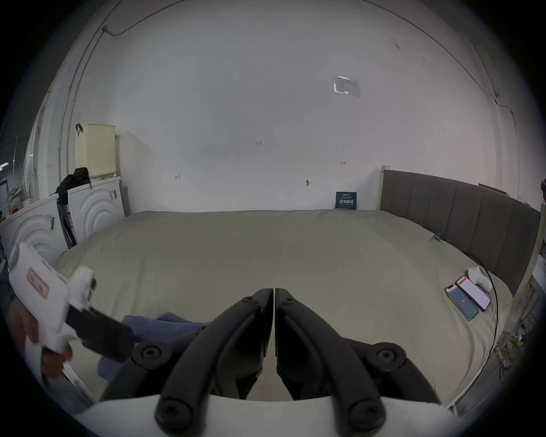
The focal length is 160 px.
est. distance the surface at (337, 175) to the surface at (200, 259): 101.5 centimeters
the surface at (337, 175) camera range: 107.0 centimeters
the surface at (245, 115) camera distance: 94.2 centimeters
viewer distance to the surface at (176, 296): 31.5 centimeters
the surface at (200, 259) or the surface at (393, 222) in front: The surface at (200, 259)
